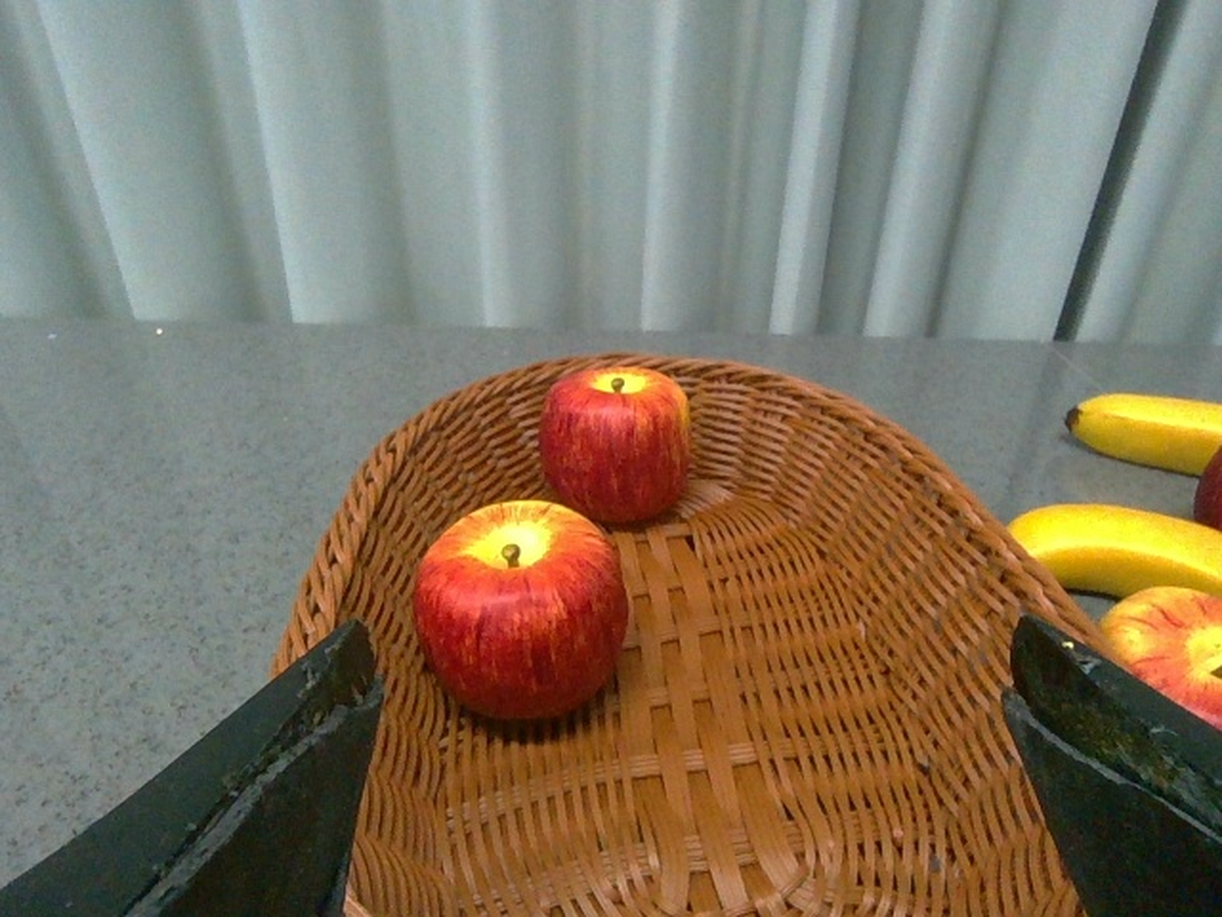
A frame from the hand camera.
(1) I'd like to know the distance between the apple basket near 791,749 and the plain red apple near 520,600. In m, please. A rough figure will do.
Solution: 0.11 m
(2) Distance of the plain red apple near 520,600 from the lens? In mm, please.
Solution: 233 mm
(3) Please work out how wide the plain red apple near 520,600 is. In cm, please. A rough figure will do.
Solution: 7 cm
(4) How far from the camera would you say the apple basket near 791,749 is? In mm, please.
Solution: 255 mm
